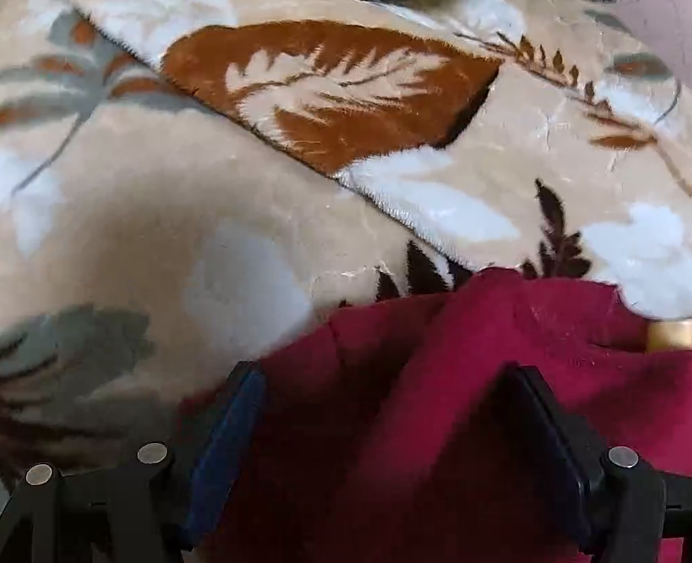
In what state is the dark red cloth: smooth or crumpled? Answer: Crumpled
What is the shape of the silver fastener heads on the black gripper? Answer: Round, like discs
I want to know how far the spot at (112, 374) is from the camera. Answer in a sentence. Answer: The distance from the camera to the spot at (112, 374) is 11.6 centimeters.
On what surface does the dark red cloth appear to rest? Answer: It appears to rest on a soft, plush beige blanket with a printed pattern.
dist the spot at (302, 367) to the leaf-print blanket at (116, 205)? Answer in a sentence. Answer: The segment joining the spot at (302, 367) and the leaf-print blanket at (116, 205) has a length of 9.3 centimeters.
